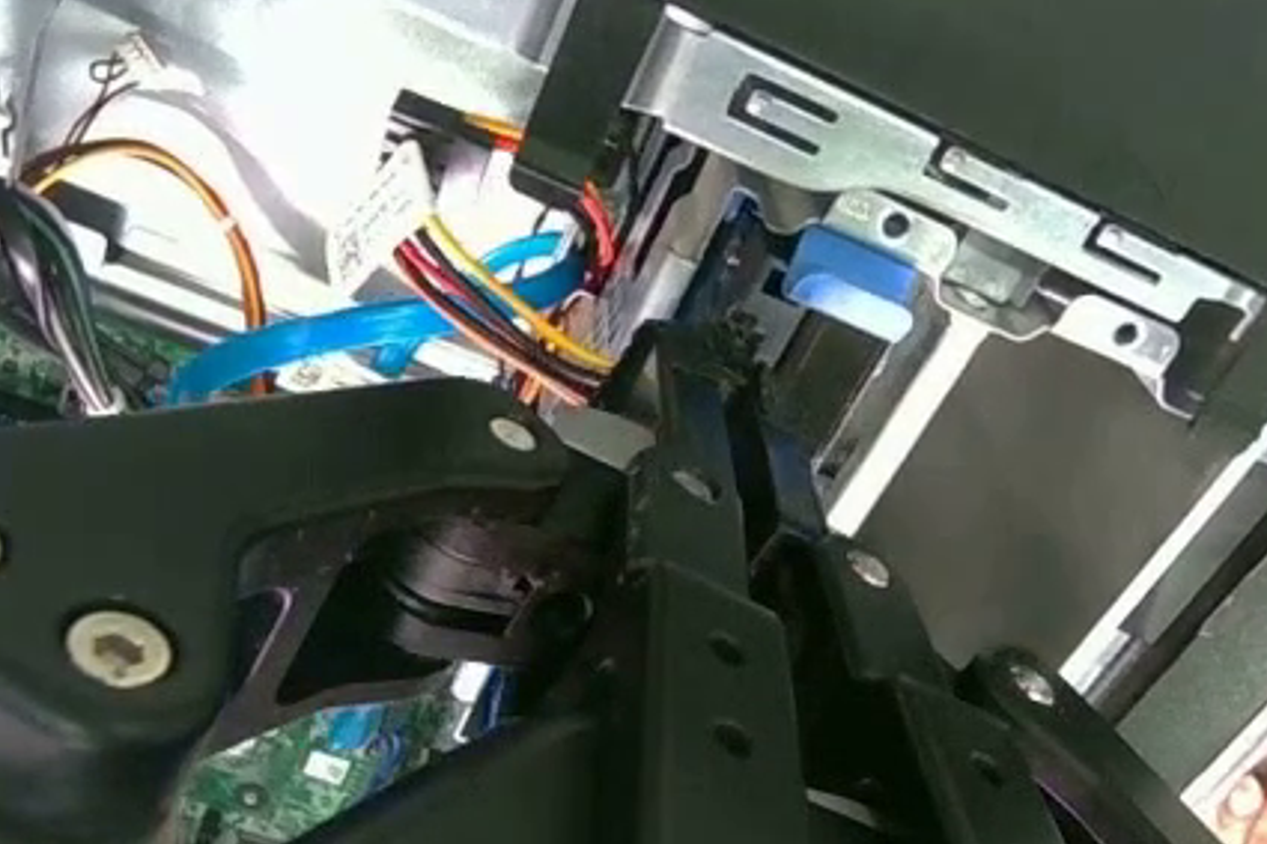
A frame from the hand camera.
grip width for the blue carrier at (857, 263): 1.0 cm
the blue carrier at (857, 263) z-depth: 15.0 cm
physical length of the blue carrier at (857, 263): 1.7 cm
